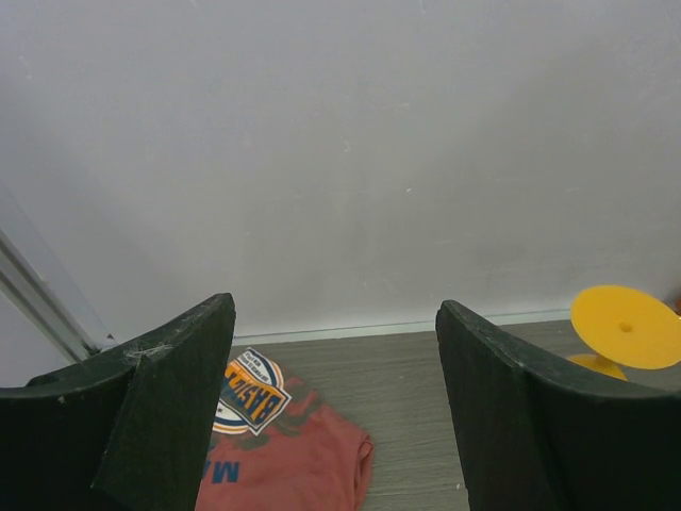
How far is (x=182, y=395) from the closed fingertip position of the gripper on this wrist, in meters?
0.06

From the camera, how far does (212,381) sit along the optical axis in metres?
0.12

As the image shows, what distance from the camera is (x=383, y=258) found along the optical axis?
545 millimetres

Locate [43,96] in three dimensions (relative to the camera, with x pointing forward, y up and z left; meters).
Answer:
(0.380, 0.148, 0.274)

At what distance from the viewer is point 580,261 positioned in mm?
571

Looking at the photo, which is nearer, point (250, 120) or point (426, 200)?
point (250, 120)

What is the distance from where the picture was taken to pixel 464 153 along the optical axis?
1.463 ft

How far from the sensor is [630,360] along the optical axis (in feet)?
0.93

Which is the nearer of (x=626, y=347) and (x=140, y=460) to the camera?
(x=140, y=460)

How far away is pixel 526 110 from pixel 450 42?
0.359ft

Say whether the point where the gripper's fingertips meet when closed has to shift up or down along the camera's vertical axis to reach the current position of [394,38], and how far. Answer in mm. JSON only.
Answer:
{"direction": "up", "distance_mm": 209}

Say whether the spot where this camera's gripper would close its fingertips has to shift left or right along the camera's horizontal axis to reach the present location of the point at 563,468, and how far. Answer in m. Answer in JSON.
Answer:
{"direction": "right", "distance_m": 0.039}

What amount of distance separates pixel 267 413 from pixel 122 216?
292 millimetres

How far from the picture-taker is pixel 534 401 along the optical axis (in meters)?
0.08

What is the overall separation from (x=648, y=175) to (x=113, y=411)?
22.81 inches

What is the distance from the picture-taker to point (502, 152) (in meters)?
0.45

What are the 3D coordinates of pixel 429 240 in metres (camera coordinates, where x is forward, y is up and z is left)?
(0.528, 0.022, -0.112)

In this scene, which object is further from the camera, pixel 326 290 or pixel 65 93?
pixel 326 290

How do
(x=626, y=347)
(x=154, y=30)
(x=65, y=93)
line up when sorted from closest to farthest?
(x=626, y=347), (x=154, y=30), (x=65, y=93)

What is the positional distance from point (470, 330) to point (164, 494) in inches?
3.30

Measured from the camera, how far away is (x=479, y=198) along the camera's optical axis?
488 millimetres

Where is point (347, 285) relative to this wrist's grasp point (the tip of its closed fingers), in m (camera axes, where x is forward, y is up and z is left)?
(0.428, -0.022, -0.011)

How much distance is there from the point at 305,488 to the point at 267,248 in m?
0.28

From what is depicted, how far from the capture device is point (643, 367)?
277 mm

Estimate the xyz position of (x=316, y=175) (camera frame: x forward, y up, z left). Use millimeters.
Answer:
(455, 90, 26)

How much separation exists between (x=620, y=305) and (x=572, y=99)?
215 mm

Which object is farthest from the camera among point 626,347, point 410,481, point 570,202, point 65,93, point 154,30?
point 570,202
